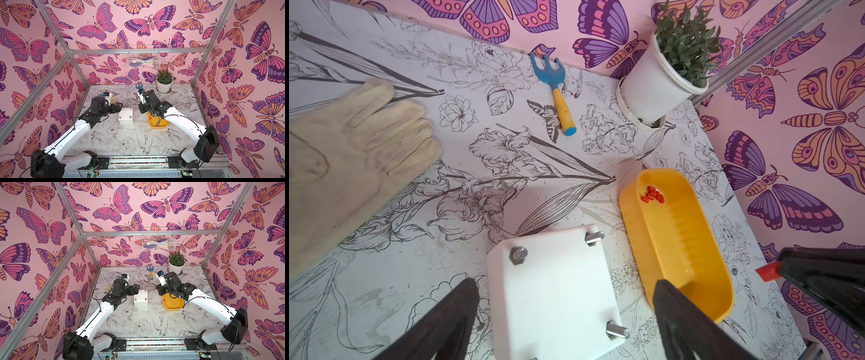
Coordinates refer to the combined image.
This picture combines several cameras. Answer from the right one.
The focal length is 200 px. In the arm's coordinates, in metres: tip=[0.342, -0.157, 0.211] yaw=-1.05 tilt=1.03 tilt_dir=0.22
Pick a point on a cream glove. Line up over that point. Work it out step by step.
Cream glove: at (351, 155)
Spot straight below the gripper: (518, 290)
Offset right in the image ≈ -0.187 m
Offset up in the image ≈ 0.133 m
Image right, in the arm's axes = (cos(yaw), sin(yaw)) = (cos(-1.05), sin(-1.05)) = (0.498, -0.867)
Image up, in the arm's axes = (-sin(yaw), cos(yaw)) = (0.867, 0.498)
Move = offset right * image right + offset up * image up = -0.187 * (0.498, -0.867) + 0.133 * (0.867, 0.498) = (0.022, 0.228) m
Goal = tip + move = (0.342, -0.157) + (0.022, 0.228) = (0.364, 0.071) m
Length of the move = sqrt(0.022^2 + 0.228^2) = 0.229 m
Lined up to begin with (within 0.02 m)? 0.229 >= 0.02, so no
